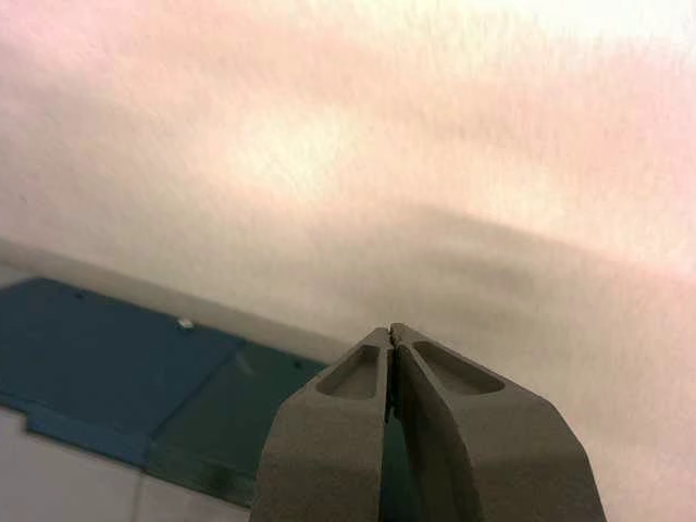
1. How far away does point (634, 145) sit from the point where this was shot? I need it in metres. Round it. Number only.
0.17
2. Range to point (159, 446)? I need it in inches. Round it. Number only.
5
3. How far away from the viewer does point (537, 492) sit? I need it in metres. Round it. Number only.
0.07
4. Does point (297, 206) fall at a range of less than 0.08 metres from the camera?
no
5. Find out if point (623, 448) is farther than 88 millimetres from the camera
yes
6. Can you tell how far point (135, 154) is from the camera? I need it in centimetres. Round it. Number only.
20
